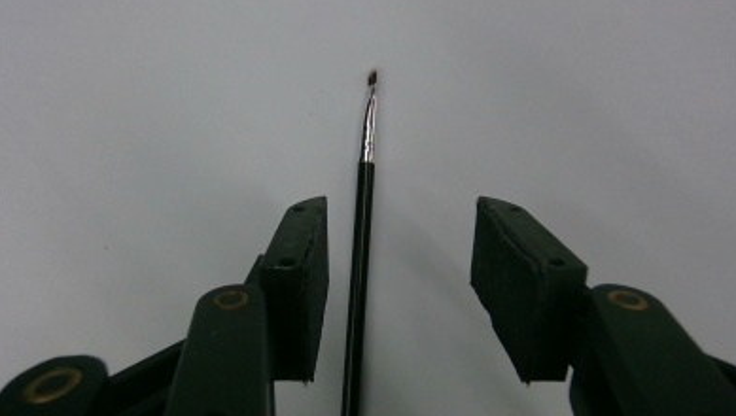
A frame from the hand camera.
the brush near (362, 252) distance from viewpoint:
14.4 centimeters.
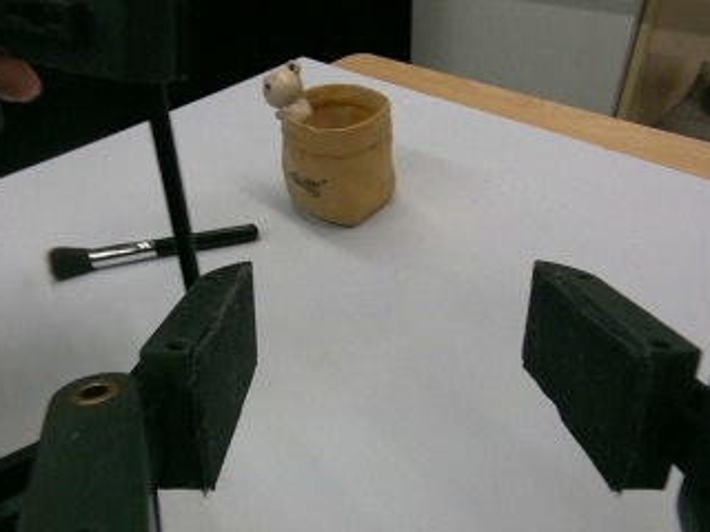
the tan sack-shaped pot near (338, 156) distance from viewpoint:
31.2 centimeters.
